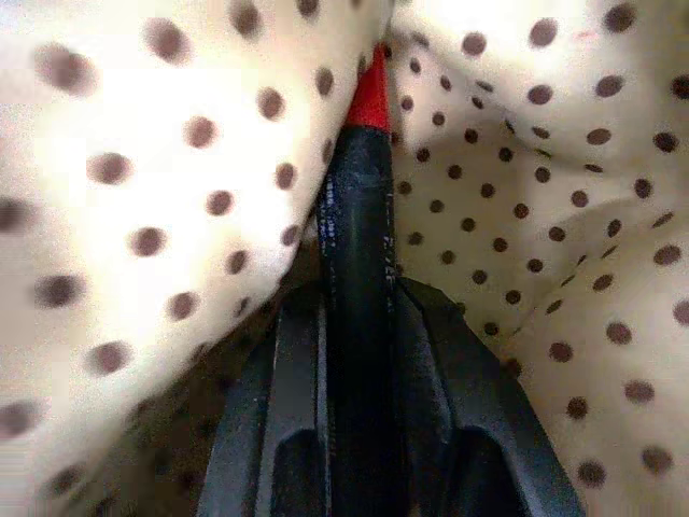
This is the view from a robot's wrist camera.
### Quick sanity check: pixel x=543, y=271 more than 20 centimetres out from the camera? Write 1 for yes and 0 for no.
0

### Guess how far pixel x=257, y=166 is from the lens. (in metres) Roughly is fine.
Looks like 0.07 metres.

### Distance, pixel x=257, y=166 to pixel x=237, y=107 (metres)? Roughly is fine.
It's about 0.01 metres.

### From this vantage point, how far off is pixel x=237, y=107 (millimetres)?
It's roughly 62 millimetres from the lens.

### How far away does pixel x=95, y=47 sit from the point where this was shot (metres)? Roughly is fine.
0.05 metres, roughly.

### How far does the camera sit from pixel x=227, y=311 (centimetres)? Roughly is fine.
Maybe 7 centimetres.

